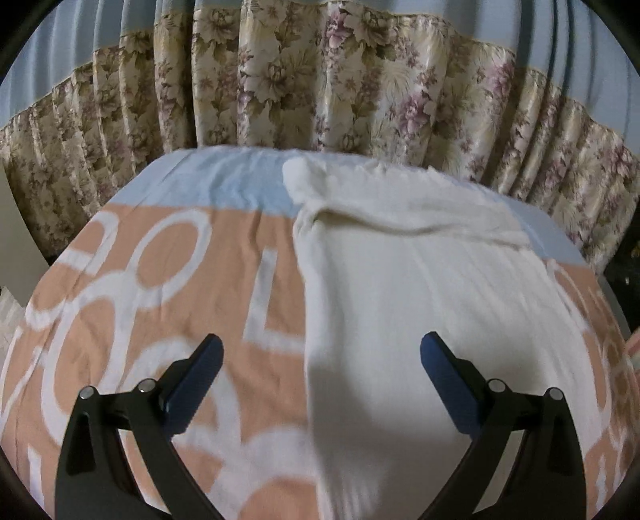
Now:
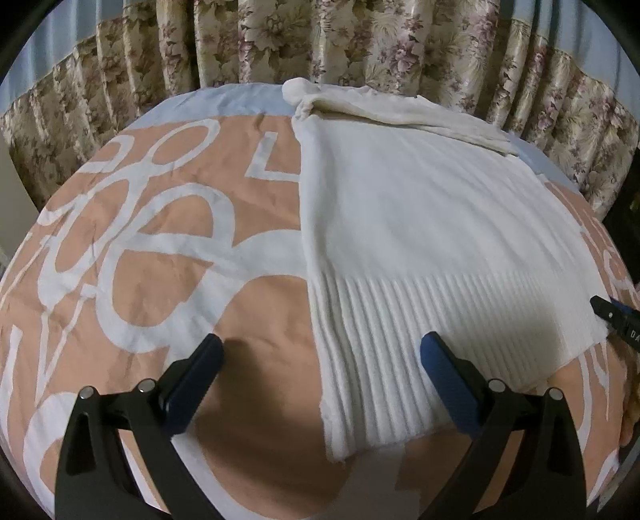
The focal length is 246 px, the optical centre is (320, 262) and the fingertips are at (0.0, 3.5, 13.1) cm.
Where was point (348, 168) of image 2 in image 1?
[356, 316]
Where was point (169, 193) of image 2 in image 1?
[160, 348]
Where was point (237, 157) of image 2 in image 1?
[231, 299]
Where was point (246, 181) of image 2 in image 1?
[245, 349]
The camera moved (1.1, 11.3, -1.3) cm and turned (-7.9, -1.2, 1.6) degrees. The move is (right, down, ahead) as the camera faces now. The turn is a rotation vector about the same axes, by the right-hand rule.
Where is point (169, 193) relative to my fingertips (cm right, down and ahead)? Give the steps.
In image 1: (160, 348)
Lens distortion: too large to triangulate
Depth by eye: about 18.6 cm
Right of the camera: about -13.6 cm
Down from the camera: about -6.3 cm
Offset = (right, down, depth) - fingertips = (-13.6, -6.3, 18.6) - (0.0, 3.5, 13.1) = (-13.6, -9.8, 5.5) cm
If I closed now, would that point be between the fingertips? no
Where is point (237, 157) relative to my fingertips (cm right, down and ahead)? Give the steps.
In image 1: (231, 299)
Lens distortion: too large to triangulate
Depth by eye: about 22.4 cm
Right of the camera: about -8.4 cm
Down from the camera: about -10.7 cm
Offset = (right, down, depth) - fingertips = (-8.4, -10.7, 22.4) - (0.0, 3.5, 13.1) = (-8.4, -14.2, 9.3) cm
If I closed now, would that point be between the fingertips? no
